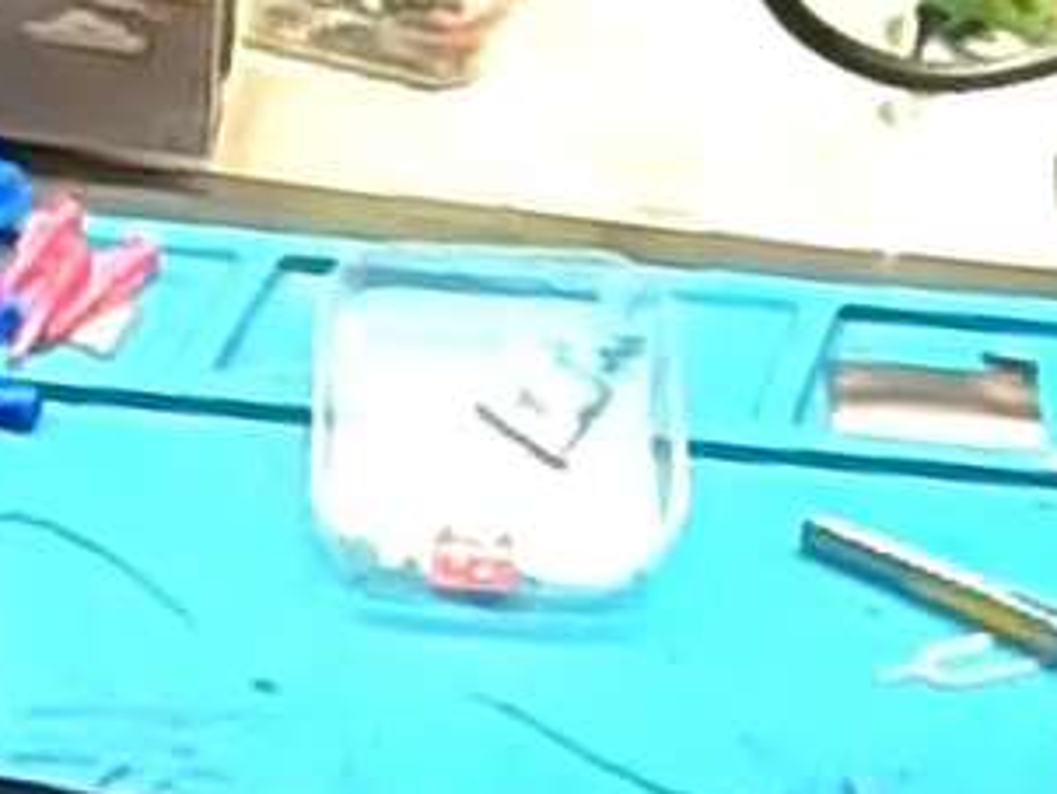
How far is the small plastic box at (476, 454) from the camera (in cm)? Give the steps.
Opposite edges: (308, 432), (686, 432)
True size ≈ 6.6 cm
Size in the image = 686 - 308 = 378 px
Focal length ≈ 2680 px
Distance from the camera = focal length * true size / size in the image = 2680 * 6.6 / 378 = 46.8 cm
